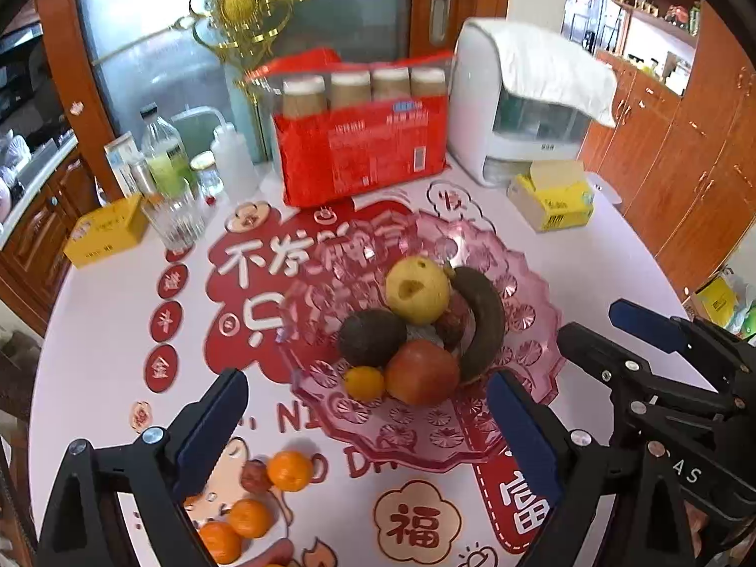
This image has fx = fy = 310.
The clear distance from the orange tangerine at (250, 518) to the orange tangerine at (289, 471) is 2.3 centimeters.
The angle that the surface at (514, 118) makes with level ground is 86 deg.
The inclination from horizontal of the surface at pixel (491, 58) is 88 deg.
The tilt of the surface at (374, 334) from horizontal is 19 deg.
